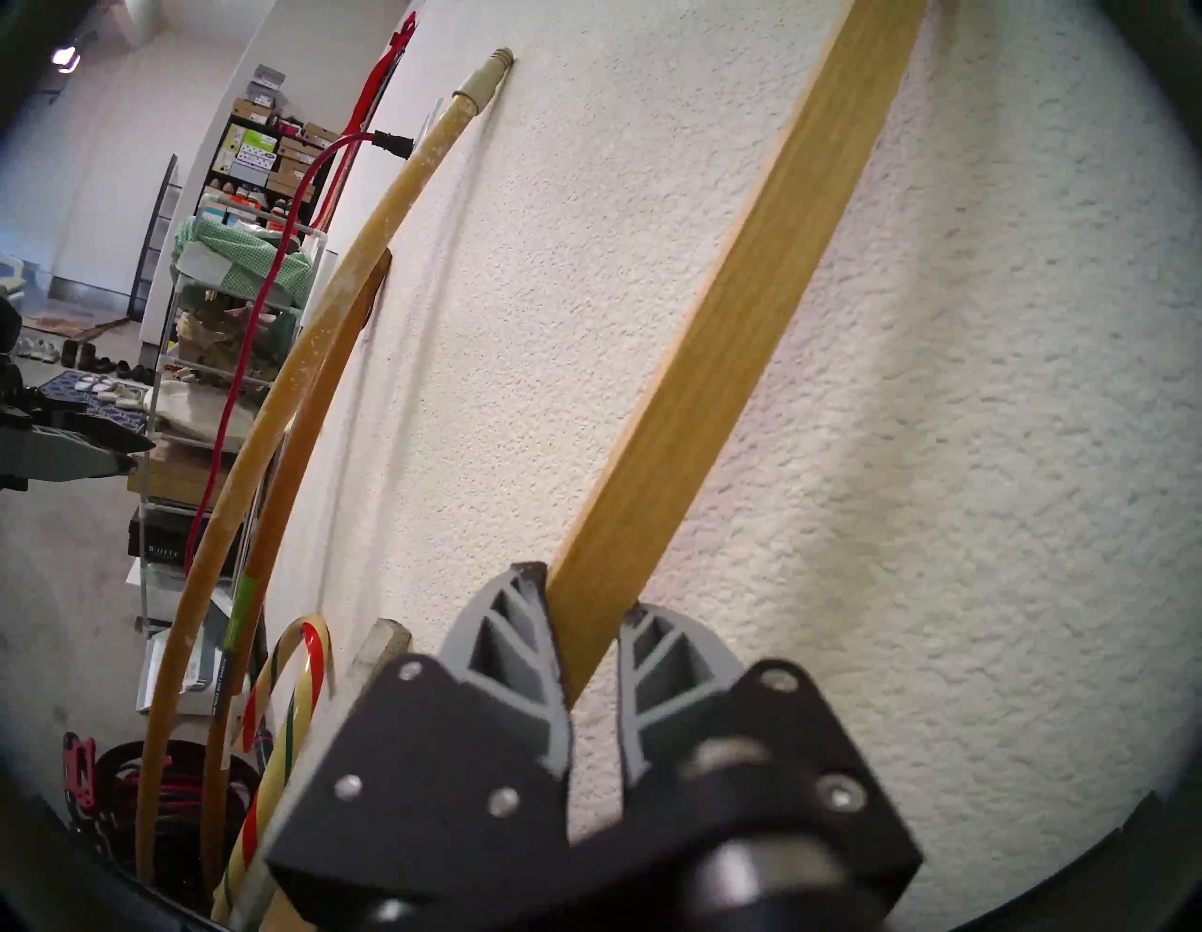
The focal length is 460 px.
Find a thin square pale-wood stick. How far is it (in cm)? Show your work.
Pixel: (749, 325)
Edges: (685, 320), (767, 364)
Size in the image = √((767 − 685)² + (364 − 320)²) = 93 px
True size ≈ 2.1 cm
Distance = focal length × true size ÷ size in the image = 460 × 2.1 ÷ 93 = 10.4 cm
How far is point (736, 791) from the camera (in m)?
0.051
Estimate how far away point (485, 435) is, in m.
0.264
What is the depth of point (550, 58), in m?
0.313
